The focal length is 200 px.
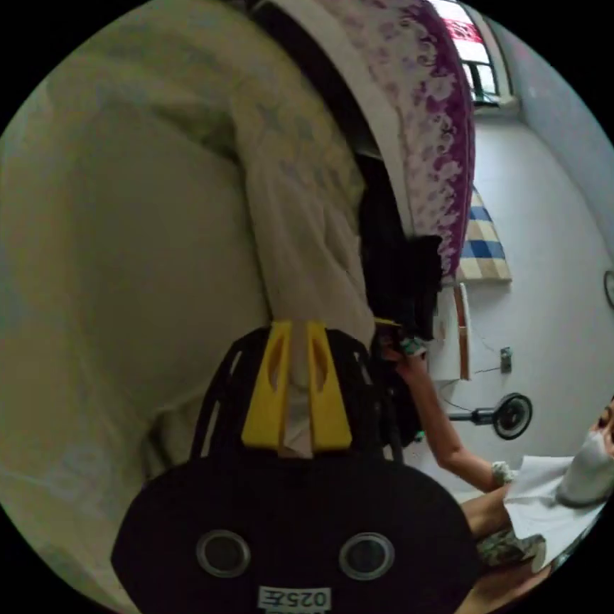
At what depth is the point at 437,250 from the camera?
3.015 ft

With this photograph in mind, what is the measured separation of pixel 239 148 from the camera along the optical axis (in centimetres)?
22.0

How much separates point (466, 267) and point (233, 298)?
169.3 cm

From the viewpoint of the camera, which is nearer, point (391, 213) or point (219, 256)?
point (219, 256)

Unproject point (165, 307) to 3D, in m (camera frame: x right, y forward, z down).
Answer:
(-0.120, 0.145, -0.002)

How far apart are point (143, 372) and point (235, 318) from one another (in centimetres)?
10.5

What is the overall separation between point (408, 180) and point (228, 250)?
706 millimetres

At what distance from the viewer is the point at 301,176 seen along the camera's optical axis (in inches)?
15.25

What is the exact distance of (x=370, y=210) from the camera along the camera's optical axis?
0.75m

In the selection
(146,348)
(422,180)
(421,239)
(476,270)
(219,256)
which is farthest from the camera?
(476,270)

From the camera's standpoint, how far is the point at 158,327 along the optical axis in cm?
13.8

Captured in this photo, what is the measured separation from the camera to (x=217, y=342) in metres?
0.18

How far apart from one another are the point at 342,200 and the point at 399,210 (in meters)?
0.29

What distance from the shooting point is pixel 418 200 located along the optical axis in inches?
26.29

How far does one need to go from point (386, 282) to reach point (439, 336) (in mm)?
635

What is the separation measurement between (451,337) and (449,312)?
0.15 metres

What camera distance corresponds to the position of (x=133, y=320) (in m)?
0.12

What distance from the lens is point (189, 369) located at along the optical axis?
0.501 ft

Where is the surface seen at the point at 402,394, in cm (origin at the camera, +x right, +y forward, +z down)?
(40.1, 72.7, 35.5)

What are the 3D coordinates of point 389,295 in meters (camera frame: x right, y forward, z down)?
(0.302, 0.696, -0.046)

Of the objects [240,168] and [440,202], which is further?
[440,202]

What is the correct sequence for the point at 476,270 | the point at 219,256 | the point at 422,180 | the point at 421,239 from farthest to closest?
the point at 476,270 → the point at 421,239 → the point at 422,180 → the point at 219,256

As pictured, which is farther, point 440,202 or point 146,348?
point 440,202
